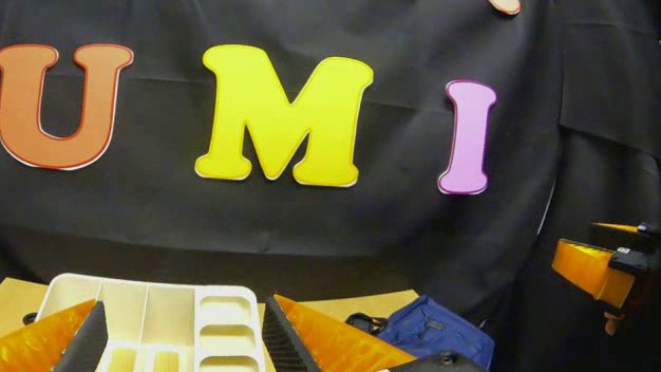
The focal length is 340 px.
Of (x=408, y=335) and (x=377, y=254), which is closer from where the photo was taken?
(x=408, y=335)

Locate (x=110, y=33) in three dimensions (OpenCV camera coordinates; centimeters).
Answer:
(-38.8, -33.6, 46.6)

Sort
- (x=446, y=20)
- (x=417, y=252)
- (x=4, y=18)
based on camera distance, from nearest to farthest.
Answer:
(x=4, y=18)
(x=446, y=20)
(x=417, y=252)

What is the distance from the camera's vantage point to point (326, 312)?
792 mm

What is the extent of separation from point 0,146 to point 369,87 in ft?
2.608

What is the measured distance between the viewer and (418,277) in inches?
36.52

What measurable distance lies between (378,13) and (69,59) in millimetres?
666

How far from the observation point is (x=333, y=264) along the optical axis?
79.1 cm

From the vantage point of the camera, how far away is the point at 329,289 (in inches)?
32.43

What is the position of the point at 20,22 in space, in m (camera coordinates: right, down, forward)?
(-0.574, -0.384, 0.369)

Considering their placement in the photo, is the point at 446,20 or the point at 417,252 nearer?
the point at 446,20

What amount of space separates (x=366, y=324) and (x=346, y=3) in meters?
0.806

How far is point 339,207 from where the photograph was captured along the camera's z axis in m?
0.744

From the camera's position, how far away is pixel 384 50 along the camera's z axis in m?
0.681

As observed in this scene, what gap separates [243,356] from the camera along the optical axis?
0.408 m

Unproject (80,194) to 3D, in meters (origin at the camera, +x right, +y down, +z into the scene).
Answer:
(-0.479, 0.028, 0.518)

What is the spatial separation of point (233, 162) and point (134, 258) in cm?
31.8

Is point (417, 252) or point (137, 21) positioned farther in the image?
point (417, 252)

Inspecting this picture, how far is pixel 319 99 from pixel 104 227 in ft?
1.749

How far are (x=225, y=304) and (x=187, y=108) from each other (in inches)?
16.09

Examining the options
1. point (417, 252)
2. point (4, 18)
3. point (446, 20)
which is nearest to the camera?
point (4, 18)

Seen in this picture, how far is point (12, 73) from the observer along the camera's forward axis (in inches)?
15.32

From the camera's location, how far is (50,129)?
1.506ft
